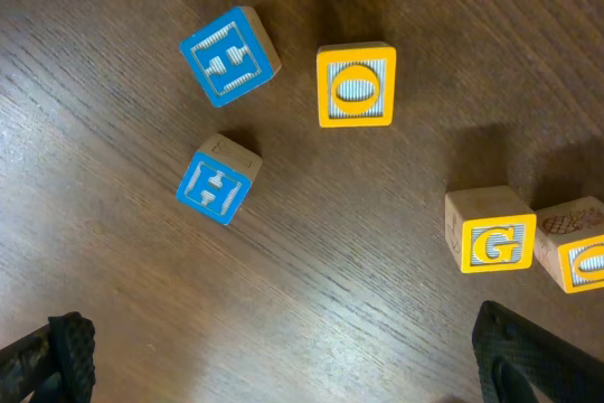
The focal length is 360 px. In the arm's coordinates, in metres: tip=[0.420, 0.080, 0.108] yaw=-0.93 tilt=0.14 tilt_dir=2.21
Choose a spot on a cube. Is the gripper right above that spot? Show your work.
Cube: pixel (583, 231)
Spot straight below the gripper: (302, 171)
Offset right in the picture ≈ 0.131 m
Offset up in the picture ≈ -0.010 m
Picture right, in the arm's axes = (cos(yaw), sin(yaw)) = (cos(-0.93), sin(-0.93)) = (0.598, -0.802)
Picture up, in the arm's axes = (-sin(yaw), cos(yaw)) = (0.802, 0.598)
Move = offset right × picture right + offset up × picture up = 0.131 × (0.598, -0.802) + (-0.010) × (0.802, 0.598) = (0.070, -0.111) m
Target = tip + move = (0.420, 0.080) + (0.070, -0.111) = (0.490, -0.031) m
Length of the move = √(0.070² + (-0.111)²) = 0.131 m
Lined up (within 0.02 m)? 0.131 ≥ 0.02, so no
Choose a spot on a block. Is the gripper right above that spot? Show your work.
Block: pixel (230, 54)
Spot straight below the gripper: (302, 171)
Offset right in the picture ≈ -0.029 m
Offset up in the picture ≈ 0.062 m
Picture right, in the arm's axes = (cos(yaw), sin(yaw)) = (cos(-0.93), sin(-0.93)) = (0.598, -0.802)
Picture up, in the arm's axes = (-sin(yaw), cos(yaw)) = (0.802, 0.598)
Move = offset right × picture right + offset up × picture up = -0.029 × (0.598, -0.802) + 0.062 × (0.802, 0.598) = (0.032, 0.060) m
Target = tip + move = (0.420, 0.080) + (0.032, 0.060) = (0.452, 0.140) m
Length of the move = √(0.032² + 0.060²) = 0.068 m
Lined up (within 0.02 m)? 0.068 ≥ 0.02, so no
